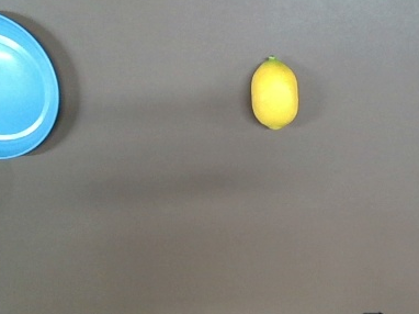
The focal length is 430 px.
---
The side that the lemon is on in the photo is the right.
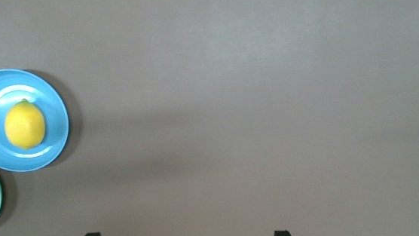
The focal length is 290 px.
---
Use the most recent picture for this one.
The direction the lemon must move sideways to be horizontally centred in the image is right.
